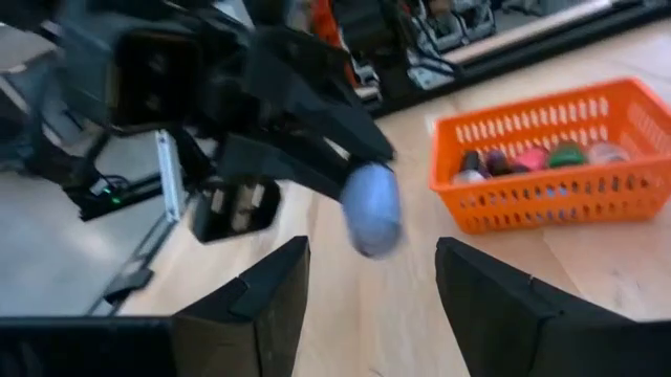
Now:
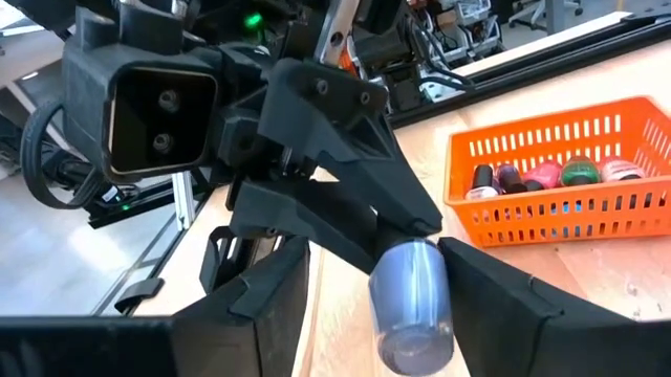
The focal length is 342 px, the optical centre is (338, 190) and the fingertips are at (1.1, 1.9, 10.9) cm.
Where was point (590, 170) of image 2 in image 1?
[577, 153]
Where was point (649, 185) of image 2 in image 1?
[634, 167]
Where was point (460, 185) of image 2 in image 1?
[448, 171]
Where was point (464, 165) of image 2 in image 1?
[452, 151]
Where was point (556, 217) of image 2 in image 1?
[540, 200]
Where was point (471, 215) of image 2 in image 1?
[457, 200]
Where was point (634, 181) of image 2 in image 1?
[620, 163]
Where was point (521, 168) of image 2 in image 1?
[509, 153]
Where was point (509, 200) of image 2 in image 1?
[494, 185]
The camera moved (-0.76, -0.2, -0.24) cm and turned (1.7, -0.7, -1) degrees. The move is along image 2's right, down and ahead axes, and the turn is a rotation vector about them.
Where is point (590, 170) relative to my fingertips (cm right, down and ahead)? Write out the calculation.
Same point in image 1: (577, 153)
Lens distortion: small
Without the rotation = (577, 153) rotated by (-1.7, 0.7, 1) degrees = (583, 167)
Parallax in x = 583 − 590 = -7 px, too small to triangulate
Depth ≈ 26.8 cm
Right of the camera ≈ 20.1 cm
Down from the camera ≈ -1.7 cm
Offset = (right, down, depth) − fingertips = (20.1, -1.7, 26.8) − (1.1, 1.9, 10.9) = (19.0, -3.6, 15.9) cm
Is that point where the fingertips would close? no
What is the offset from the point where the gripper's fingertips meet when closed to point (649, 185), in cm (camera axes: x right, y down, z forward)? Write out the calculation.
Same point in image 1: (634, 167)
Lens distortion: small
Without the rotation = (634, 167) rotated by (-1.7, 0.7, 1) degrees = (641, 182)
Parallax in x = 641 − 649 = -8 px, too small to triangulate
Depth ≈ 19.6 cm
Right of the camera ≈ 18.1 cm
Down from the camera ≈ -0.3 cm
Offset = (right, down, depth) − fingertips = (18.1, -0.3, 19.6) − (1.1, 1.9, 10.9) = (17.0, -2.2, 8.7) cm
Is that point where the fingertips would close? no
